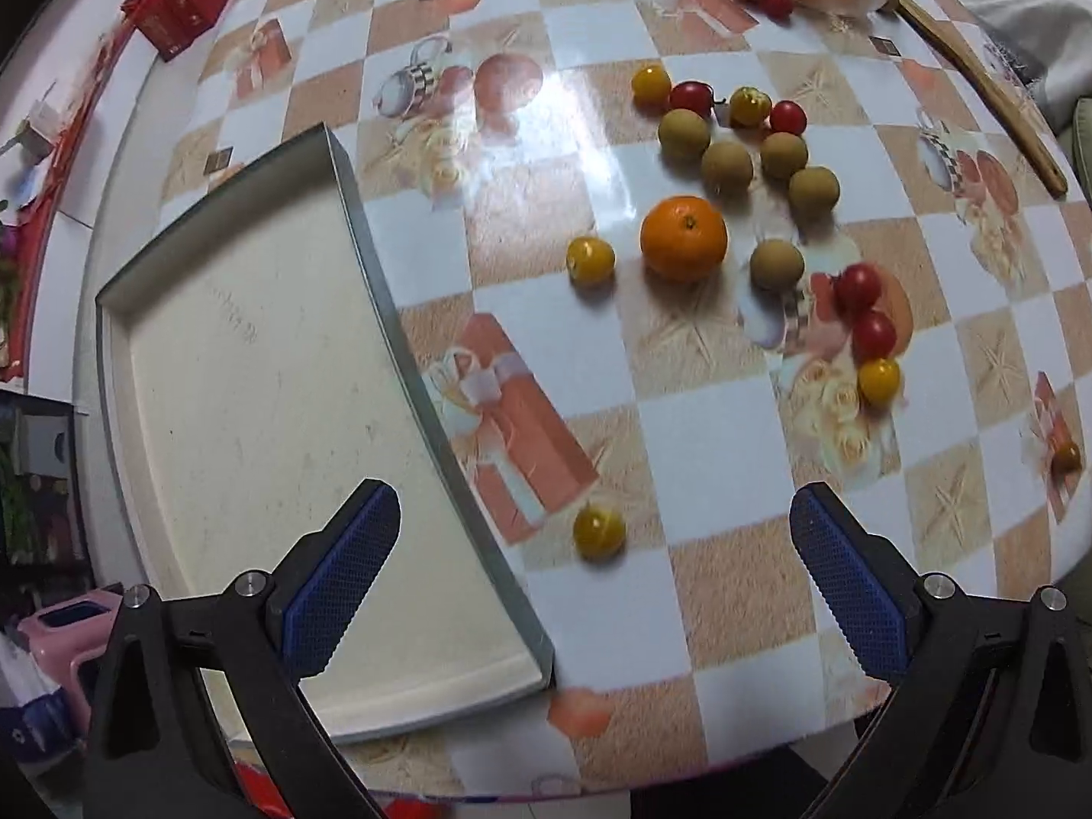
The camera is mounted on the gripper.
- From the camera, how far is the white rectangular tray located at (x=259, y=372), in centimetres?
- Depth: 20.5 centimetres.
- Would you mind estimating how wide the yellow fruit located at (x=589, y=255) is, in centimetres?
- Somewhere near 2.1 centimetres.
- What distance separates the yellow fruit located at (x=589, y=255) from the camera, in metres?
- The depth is 0.204 metres.
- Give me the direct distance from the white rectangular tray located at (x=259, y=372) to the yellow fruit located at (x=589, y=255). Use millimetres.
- Close to 184 millimetres.
